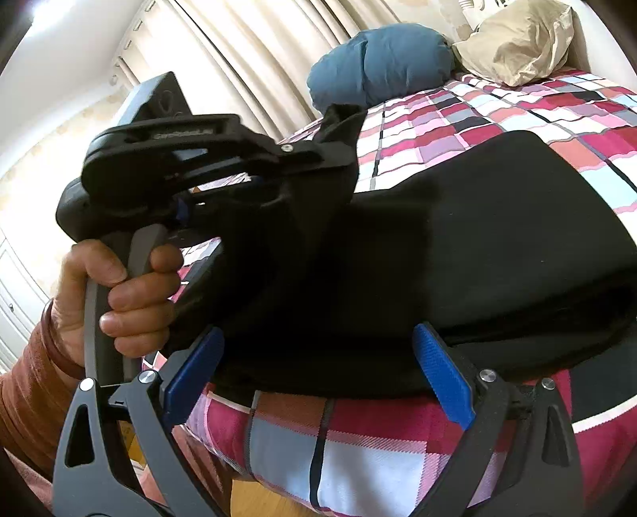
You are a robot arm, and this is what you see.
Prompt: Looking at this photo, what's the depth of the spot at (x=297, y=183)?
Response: 127 mm

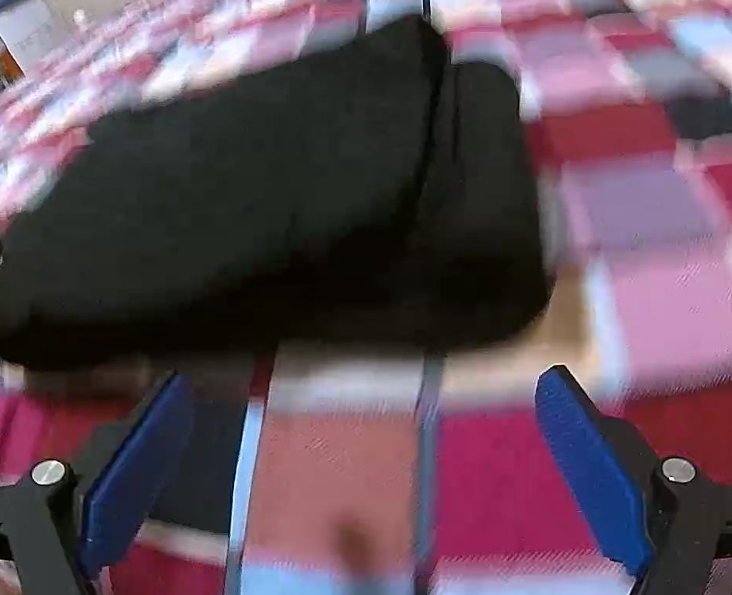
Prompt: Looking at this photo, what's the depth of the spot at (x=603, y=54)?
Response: 282 mm

